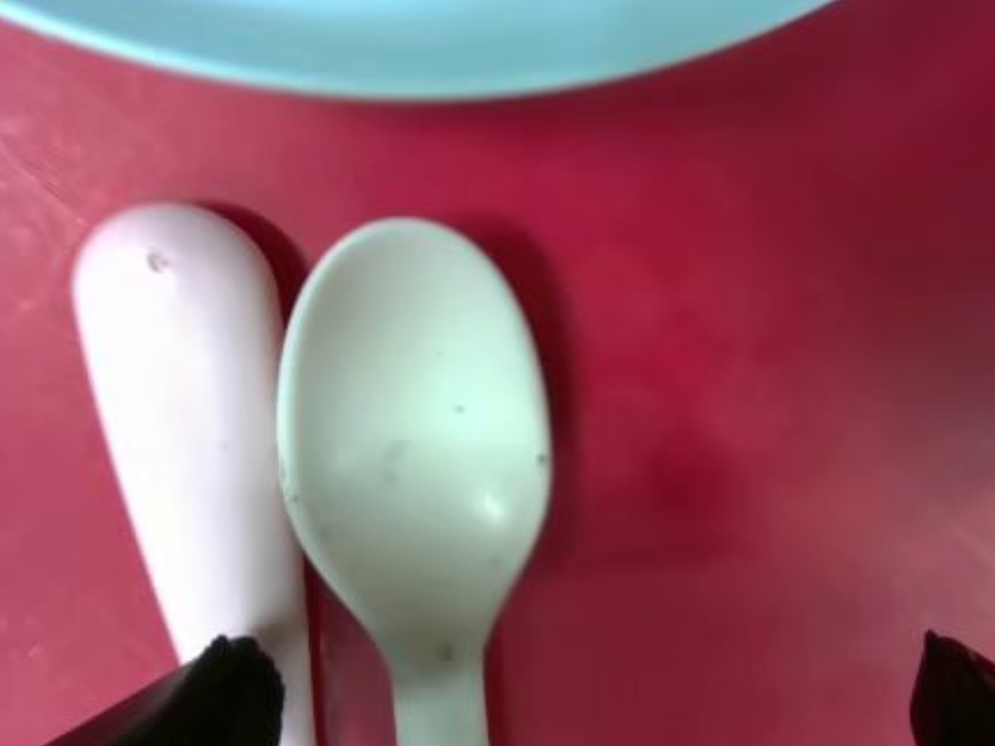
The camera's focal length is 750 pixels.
With respect to the gripper, is the pale blue plate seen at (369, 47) located on the left or on the right?
Left, judging by the image.
How far must the end effector move forward until its tips are level with the pale blue plate?
Approximately 1.2 cm.
wrist cam: the pale blue plate above or below the jaws' center line, how far
Approximately 7.2 cm up.
